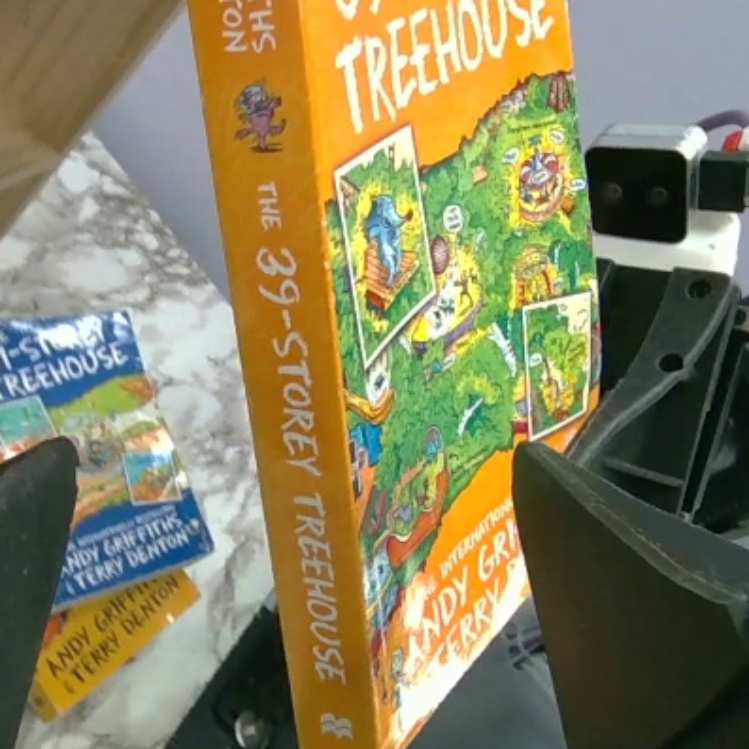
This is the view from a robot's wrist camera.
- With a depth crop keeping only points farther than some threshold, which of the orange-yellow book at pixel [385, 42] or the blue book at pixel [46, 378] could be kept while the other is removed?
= the blue book
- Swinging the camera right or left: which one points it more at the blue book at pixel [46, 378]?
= left
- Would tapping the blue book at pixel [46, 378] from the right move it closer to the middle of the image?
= no
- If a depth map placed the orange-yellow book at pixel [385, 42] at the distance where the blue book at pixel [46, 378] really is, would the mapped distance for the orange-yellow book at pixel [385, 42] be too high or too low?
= too high
